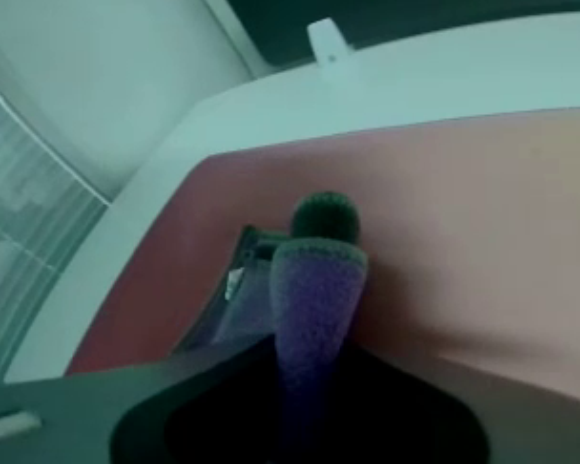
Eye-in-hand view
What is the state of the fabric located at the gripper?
The fabric is bunched up at the gripper.
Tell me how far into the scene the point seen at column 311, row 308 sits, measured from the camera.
~9.4 cm
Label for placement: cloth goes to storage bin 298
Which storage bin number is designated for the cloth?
298
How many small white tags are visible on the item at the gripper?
One
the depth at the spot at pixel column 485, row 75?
~19.2 cm
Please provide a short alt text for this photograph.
Gripper holding a fuzzy cloth indoors
